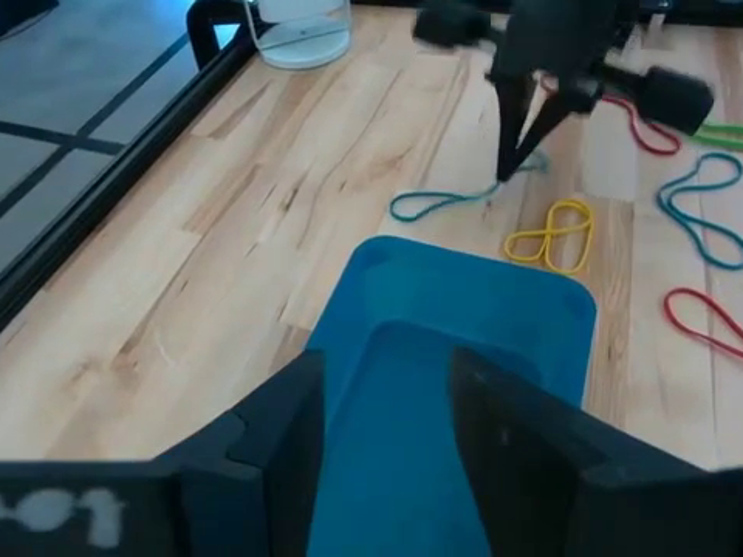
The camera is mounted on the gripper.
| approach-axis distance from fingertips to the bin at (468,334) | 0.19 m |
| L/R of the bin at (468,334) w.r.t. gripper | right |
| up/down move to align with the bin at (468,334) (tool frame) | down 0.08 m |
